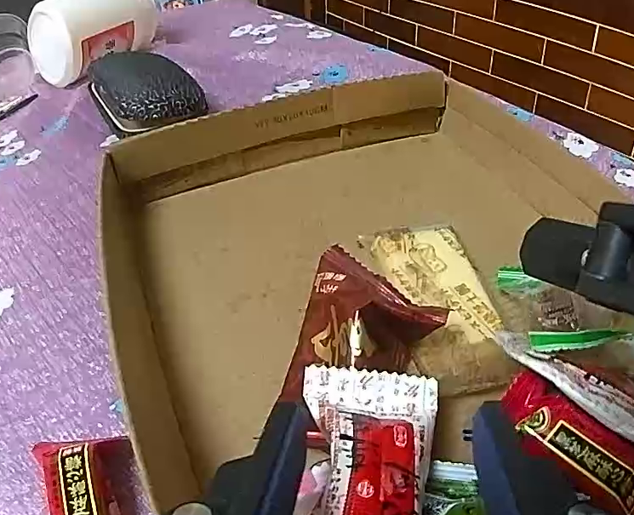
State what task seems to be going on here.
The gripper seems to be picking up or placing small wrapped packets at a shallow cardboard box.
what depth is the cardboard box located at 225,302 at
21.3 cm
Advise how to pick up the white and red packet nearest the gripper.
Close the jaws gently around its sides so that the wrapper doesn't tear and the contents aren't crushed.
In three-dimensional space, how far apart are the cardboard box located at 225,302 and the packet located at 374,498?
12.0 cm
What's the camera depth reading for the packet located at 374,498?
11.1 cm
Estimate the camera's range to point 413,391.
14.5 cm
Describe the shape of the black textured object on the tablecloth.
It is a rounded oblong with a gently domed top.
